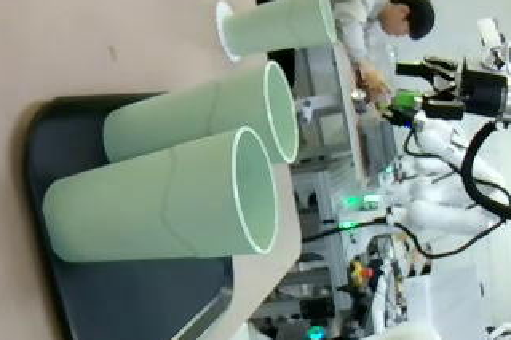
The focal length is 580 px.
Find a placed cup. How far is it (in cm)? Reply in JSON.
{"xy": [253, 99], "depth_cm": 43.7}
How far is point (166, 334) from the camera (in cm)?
57.0
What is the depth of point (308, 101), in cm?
221.7
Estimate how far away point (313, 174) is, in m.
2.401
